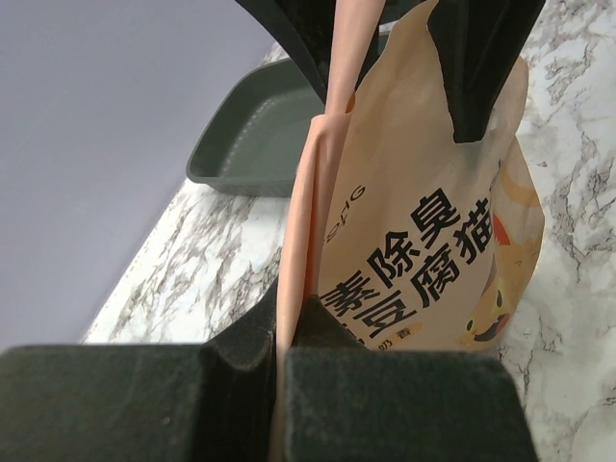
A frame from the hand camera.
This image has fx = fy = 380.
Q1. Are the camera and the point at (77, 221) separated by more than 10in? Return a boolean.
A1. true

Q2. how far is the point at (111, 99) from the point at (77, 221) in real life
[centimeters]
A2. 21.1cm

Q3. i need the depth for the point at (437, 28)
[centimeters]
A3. 13.7cm

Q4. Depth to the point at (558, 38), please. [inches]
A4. 17.3in

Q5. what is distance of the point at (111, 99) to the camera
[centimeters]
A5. 62.3cm

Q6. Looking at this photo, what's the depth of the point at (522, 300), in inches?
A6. 12.4in

